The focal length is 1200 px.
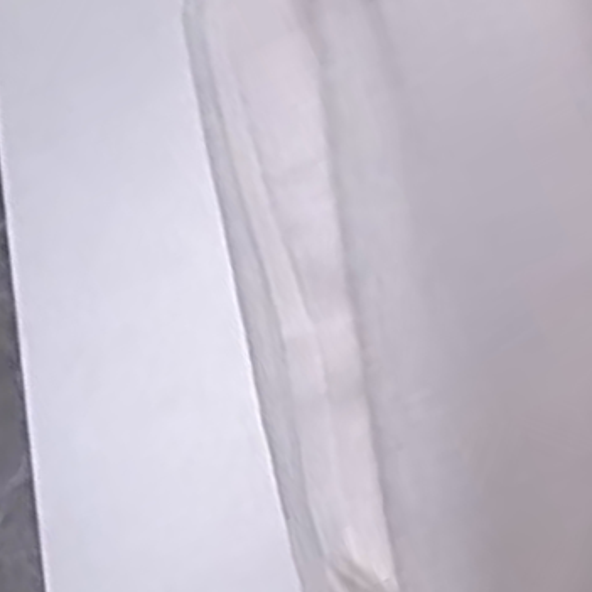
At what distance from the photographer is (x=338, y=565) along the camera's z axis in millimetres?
499

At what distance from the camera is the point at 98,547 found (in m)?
0.589

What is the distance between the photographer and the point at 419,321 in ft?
1.518

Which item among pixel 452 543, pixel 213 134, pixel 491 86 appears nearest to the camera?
pixel 452 543

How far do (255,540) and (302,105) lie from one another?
212mm

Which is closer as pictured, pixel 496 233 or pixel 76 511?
pixel 496 233

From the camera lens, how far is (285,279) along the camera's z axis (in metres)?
0.542

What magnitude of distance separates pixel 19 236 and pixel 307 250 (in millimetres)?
174

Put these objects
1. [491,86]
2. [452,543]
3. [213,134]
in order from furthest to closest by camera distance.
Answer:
[213,134] > [491,86] > [452,543]

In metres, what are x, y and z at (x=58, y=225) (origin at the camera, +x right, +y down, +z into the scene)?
(-0.123, -0.036, 0.626)

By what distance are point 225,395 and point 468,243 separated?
18.6 centimetres

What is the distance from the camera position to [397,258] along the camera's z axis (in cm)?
46.3

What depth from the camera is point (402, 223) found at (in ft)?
1.525

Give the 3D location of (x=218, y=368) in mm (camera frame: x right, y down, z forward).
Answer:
(-39, 37, 612)

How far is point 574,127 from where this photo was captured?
51.0 cm

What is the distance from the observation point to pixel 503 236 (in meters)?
0.476

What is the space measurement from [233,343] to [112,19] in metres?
0.187

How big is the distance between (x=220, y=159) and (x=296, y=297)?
0.088m

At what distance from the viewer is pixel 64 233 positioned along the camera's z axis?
2.054 ft

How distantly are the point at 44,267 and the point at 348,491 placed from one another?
8.53 inches

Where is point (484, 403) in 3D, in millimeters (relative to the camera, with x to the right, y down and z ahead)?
(73, 42, 461)

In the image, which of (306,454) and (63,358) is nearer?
(306,454)
